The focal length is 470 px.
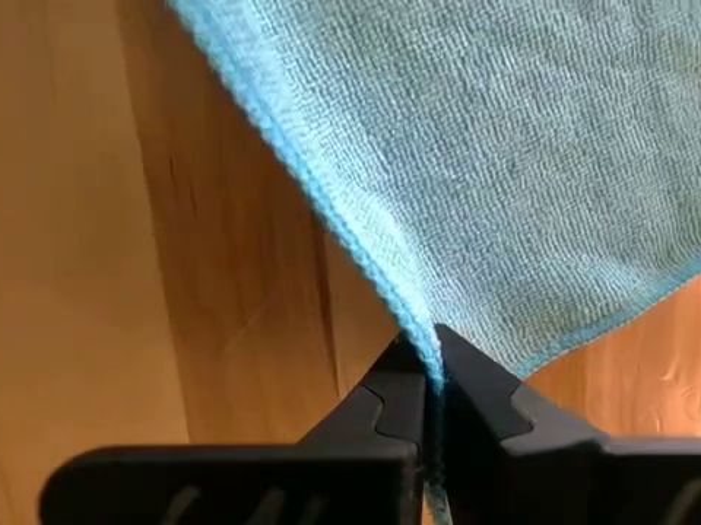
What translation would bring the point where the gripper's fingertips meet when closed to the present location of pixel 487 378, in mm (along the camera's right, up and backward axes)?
(4, 0, 32)

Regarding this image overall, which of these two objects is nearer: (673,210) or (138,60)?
(138,60)

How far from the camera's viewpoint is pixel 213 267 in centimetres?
13.1

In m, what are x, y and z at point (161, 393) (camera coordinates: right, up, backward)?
(-0.052, -0.036, -0.134)

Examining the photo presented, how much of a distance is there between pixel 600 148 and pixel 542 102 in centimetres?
2.3

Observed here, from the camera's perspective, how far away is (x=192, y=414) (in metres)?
0.137

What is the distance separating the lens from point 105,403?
0.132m

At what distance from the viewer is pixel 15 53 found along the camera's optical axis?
11.5cm

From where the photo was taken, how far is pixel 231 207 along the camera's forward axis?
0.129 meters

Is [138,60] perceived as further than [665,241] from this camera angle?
No

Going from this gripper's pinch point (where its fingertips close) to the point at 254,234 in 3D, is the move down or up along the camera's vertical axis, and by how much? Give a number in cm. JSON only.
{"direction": "up", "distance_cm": 2.7}

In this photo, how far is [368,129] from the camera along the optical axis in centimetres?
12.6

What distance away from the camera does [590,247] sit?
5.47 inches

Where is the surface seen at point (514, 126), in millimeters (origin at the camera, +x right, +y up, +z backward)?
(46, 38, -130)

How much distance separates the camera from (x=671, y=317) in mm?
161

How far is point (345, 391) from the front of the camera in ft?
0.471

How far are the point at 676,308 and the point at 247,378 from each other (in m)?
0.148

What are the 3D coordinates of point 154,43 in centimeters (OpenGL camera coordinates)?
(-4.8, 5.4, -11.9)

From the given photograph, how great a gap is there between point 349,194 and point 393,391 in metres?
0.067

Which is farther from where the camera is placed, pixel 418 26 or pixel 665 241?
pixel 665 241

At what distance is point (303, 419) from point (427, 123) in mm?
93

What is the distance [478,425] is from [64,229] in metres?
0.110

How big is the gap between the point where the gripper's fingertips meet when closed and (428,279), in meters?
0.030

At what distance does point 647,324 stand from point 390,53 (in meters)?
0.127

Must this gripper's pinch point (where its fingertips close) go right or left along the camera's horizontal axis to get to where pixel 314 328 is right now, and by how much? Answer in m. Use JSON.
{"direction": "left", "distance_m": 0.028}
